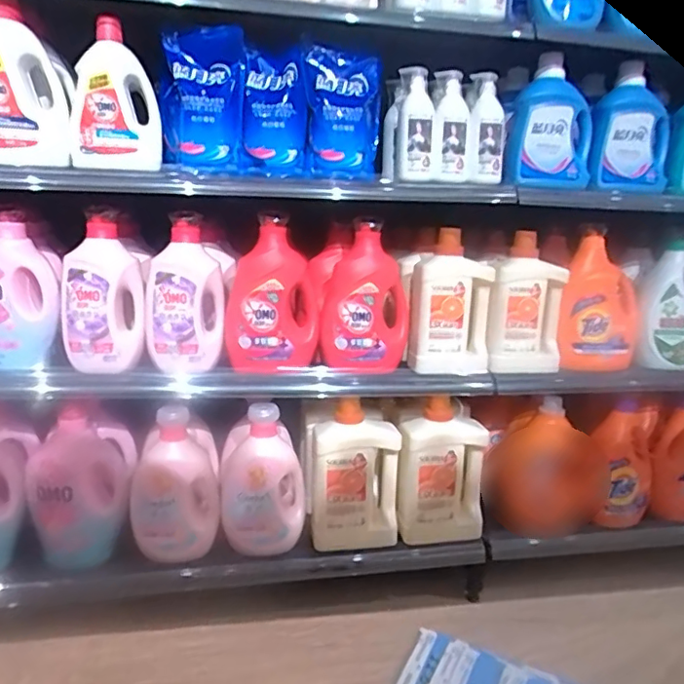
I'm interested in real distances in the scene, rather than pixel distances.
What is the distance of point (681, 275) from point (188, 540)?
1.354 m

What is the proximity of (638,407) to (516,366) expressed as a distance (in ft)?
1.107

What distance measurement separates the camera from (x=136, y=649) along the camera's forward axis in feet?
1.232

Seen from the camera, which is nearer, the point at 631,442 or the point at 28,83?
the point at 28,83

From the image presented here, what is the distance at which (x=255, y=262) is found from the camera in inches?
44.37

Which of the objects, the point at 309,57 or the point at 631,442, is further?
the point at 631,442

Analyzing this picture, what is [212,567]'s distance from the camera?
1.192 metres

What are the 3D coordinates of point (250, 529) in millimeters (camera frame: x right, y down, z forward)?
(-191, 393, 1189)

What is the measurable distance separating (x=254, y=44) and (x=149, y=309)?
536 millimetres

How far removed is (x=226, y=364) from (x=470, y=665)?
894 millimetres

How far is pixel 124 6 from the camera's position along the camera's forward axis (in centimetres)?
101.4

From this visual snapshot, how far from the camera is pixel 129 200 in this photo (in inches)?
42.75

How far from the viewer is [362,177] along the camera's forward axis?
1.165m

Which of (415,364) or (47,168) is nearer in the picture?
(47,168)

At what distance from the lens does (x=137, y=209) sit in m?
1.090

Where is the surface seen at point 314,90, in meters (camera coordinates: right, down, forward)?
(-0.053, -0.483, 1.088)

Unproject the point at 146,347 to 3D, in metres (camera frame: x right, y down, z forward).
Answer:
(-0.385, 0.011, 1.119)

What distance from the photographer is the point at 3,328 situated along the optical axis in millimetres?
1047

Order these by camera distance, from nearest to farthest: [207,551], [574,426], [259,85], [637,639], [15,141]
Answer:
[637,639] < [15,141] < [259,85] < [207,551] < [574,426]

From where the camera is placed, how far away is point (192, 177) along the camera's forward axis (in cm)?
106.3

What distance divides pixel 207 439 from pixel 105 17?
0.843 meters

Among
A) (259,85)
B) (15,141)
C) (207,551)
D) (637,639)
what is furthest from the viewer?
(207,551)

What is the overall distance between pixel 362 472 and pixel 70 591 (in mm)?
627
